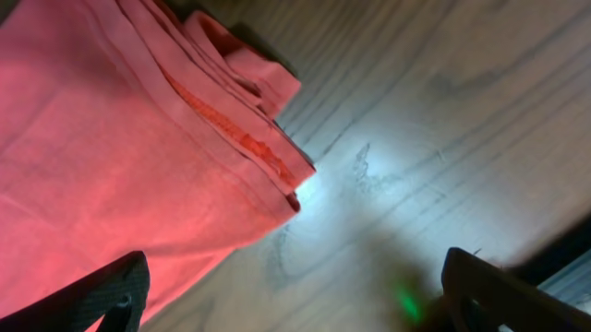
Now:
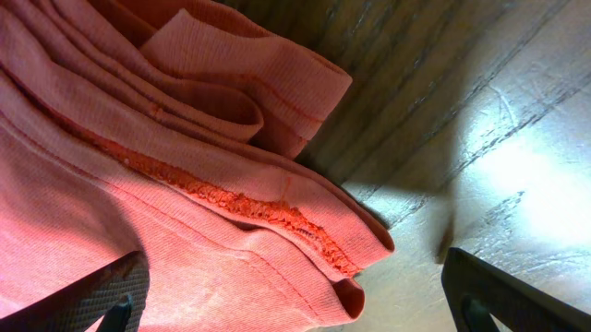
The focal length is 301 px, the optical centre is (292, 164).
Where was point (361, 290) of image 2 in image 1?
[298, 201]
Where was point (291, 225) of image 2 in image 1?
[265, 157]
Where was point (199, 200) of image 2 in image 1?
[229, 135]
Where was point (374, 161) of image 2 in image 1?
[307, 125]
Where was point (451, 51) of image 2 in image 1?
[338, 77]
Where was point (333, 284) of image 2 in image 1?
[285, 196]
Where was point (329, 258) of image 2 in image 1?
[283, 178]
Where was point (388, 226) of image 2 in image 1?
[313, 162]
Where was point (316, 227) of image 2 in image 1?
[277, 159]
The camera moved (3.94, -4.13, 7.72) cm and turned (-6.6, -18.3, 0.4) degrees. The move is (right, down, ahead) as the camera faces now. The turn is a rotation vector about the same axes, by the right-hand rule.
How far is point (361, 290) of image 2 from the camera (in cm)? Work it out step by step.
In image 1: (298, 201)
Lens distortion: small
Without the rotation = (298, 201) rotated by (6.6, 18.3, -0.4) degrees = (398, 167)
Disparity in y = 167 − 290 = -123 px
Pixels from centre = 167 − 164 = 3 px
Depth = (focal length × move down − pixels from centre × move ahead) ÷ disparity = (301 × (-4.13) − 3 × 7.72) ÷ (-123) = (-1243.13 − 23.16) ÷ (-123) = -1266.29 ÷ (-123) = 10.3 cm
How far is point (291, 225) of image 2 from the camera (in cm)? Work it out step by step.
In image 1: (265, 157)
Lens distortion: small
Without the rotation = (265, 157) rotated by (6.6, 18.3, -0.4) degrees = (363, 121)
Disparity in y = 121 − 225 = -104 px
Pixels from centre = 121 − 164 = -43 px
Depth = (focal length × move down − pixels from centre × move ahead) ÷ disparity = (301 × (-4.13) − (-43) × 7.72) ÷ (-104) = (-1243.13 − (-331.96)) ÷ (-104) = -911.17 ÷ (-104) = 8.8 cm
